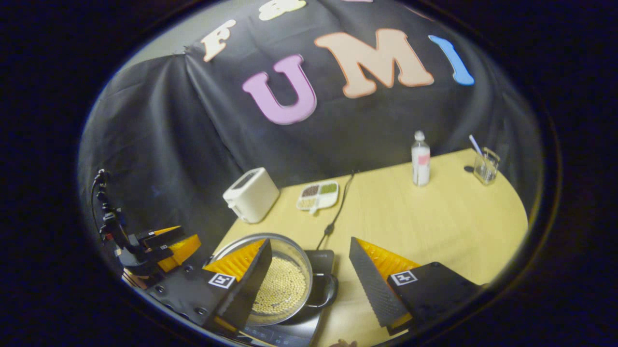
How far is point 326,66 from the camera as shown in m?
0.414

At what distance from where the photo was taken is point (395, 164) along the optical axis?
57.8 cm

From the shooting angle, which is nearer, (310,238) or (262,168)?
(310,238)

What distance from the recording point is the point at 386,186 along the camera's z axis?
0.486m

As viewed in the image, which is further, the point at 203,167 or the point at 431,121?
the point at 203,167

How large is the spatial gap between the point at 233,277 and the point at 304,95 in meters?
0.606

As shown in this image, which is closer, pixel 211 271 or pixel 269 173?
pixel 211 271

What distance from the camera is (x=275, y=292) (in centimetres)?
21.5

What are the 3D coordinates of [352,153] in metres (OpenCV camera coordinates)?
(0.171, -0.110, 0.602)

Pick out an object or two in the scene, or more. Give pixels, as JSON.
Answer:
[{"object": "pot", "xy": [278, 284]}, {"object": "cooktop", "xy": [309, 322]}]

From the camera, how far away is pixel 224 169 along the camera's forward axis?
2.297 ft

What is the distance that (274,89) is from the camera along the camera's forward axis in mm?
511

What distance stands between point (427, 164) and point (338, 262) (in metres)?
0.397

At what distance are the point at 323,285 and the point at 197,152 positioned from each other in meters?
0.738

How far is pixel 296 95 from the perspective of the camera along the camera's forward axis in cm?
50.9

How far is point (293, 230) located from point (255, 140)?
1.577ft

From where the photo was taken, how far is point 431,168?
463 millimetres

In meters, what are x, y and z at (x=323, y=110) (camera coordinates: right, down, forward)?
(0.052, -0.286, 0.523)
